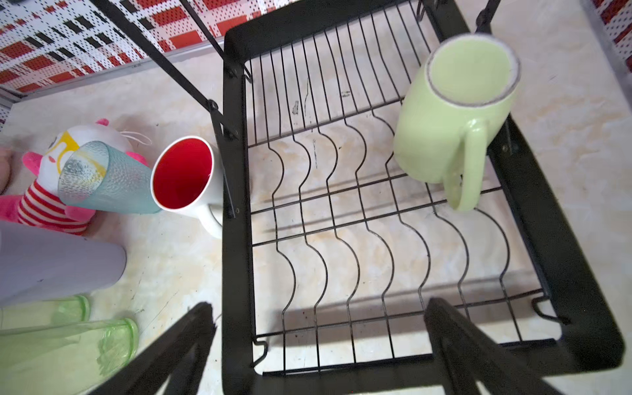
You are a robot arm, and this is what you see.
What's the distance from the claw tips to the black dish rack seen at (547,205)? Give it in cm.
about 20.5cm

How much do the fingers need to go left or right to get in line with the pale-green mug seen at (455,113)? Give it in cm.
right: 9.2cm

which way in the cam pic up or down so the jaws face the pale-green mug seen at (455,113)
up

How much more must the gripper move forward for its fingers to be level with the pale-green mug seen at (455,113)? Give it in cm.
about 9.6cm

